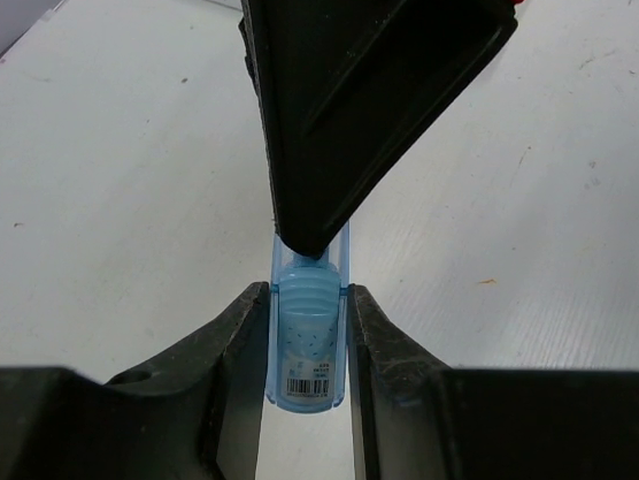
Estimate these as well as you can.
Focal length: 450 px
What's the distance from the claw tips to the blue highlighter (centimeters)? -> 2.8 centimeters
